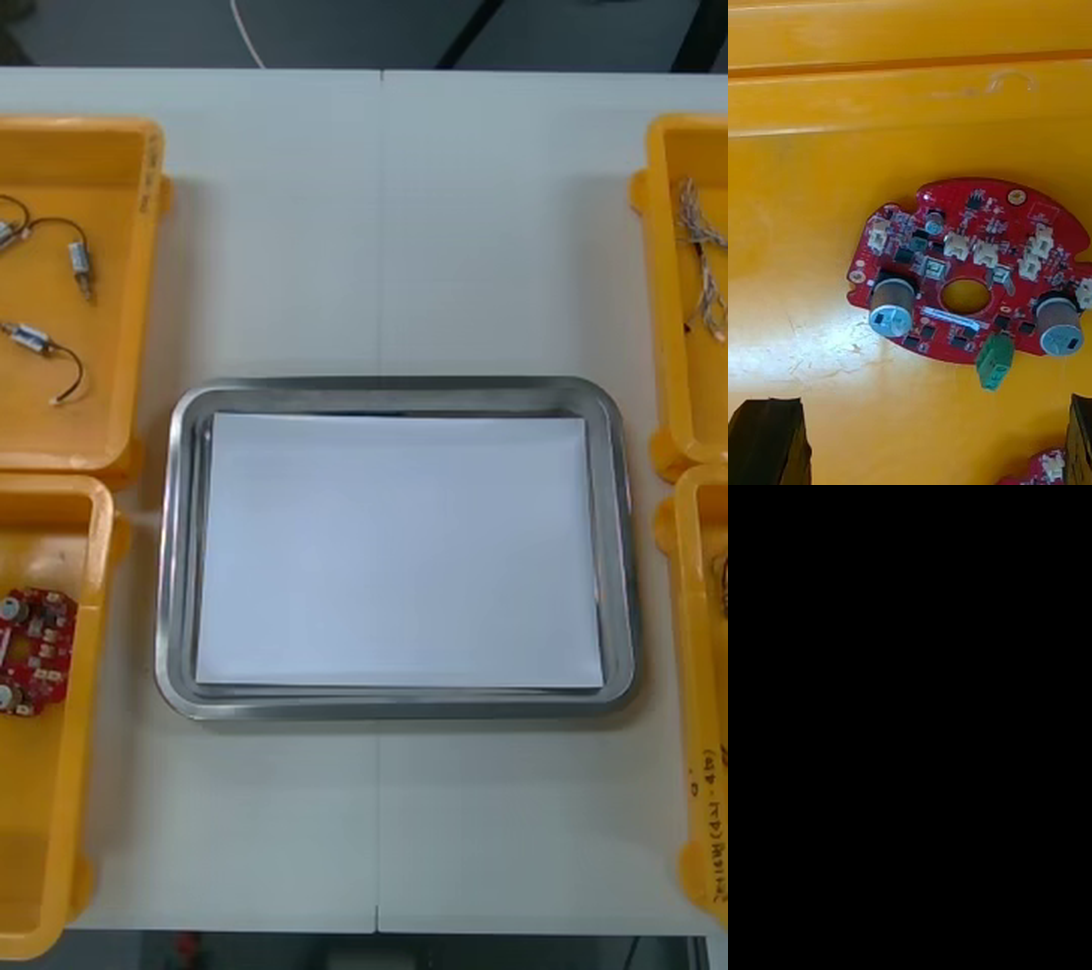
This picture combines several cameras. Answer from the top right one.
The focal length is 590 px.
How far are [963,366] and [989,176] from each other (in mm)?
89

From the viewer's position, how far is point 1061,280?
0.745ft

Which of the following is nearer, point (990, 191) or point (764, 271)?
point (990, 191)

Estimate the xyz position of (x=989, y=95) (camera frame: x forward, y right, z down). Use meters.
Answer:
(0.136, 0.019, -0.035)

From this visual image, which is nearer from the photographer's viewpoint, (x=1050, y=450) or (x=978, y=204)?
(x=978, y=204)

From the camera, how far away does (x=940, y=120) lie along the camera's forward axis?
14.0 centimetres

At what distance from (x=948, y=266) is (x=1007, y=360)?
4.6cm

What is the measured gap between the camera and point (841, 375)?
0.266 metres

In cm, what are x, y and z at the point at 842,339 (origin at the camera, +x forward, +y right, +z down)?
(25.6, -2.8, 3.9)

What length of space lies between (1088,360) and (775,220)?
0.145m

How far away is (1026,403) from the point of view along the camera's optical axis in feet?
0.898

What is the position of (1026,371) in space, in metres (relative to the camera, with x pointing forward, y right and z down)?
(0.265, 0.051, 0.055)

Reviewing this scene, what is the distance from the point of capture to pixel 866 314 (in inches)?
9.84

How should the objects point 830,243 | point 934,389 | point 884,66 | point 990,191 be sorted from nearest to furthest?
1. point 884,66
2. point 990,191
3. point 830,243
4. point 934,389

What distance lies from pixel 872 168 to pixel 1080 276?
0.291 ft

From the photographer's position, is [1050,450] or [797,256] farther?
[1050,450]

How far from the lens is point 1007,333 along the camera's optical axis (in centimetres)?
24.4

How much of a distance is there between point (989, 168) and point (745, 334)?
123mm

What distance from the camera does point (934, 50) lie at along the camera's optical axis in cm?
13.3

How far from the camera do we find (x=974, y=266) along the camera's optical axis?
225 mm

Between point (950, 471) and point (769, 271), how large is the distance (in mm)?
132

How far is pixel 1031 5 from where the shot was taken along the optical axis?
12.7cm

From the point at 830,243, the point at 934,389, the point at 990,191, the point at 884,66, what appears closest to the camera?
the point at 884,66
